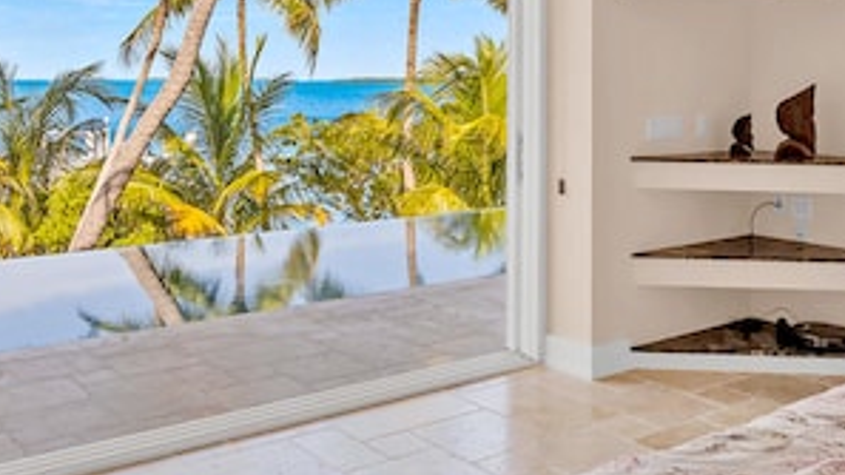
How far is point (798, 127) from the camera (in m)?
4.648
